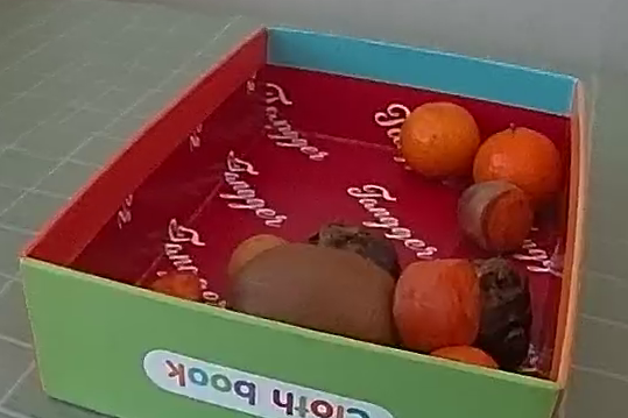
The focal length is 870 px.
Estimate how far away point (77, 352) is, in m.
0.279
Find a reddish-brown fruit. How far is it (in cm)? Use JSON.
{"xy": [437, 290], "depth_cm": 27.1}
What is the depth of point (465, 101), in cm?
41.9
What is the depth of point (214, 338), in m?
0.249
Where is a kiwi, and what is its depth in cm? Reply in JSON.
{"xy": [308, 285], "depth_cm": 28.0}
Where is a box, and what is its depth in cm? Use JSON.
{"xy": [282, 139], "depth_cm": 46.2}
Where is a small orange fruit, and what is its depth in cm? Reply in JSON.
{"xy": [437, 133], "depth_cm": 39.9}
